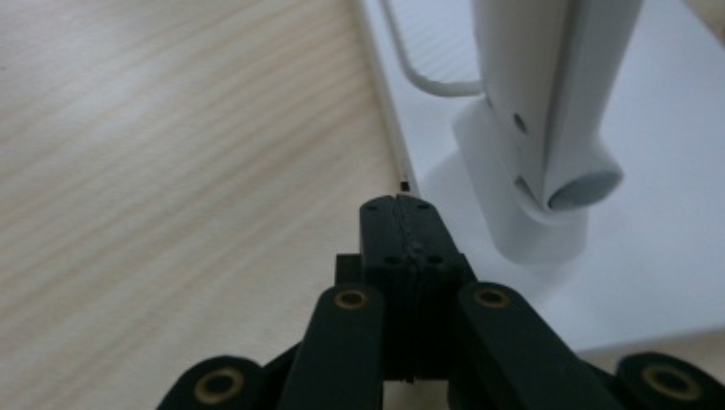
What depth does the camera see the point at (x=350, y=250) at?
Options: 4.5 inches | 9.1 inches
4.5 inches
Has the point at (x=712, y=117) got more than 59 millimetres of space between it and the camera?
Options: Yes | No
Yes
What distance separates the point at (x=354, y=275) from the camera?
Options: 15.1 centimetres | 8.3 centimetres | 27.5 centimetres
8.3 centimetres
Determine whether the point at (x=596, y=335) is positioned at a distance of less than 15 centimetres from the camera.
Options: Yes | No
Yes
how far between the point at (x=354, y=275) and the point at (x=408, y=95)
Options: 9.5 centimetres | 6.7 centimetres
6.7 centimetres
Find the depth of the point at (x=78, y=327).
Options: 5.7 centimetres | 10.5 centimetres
10.5 centimetres
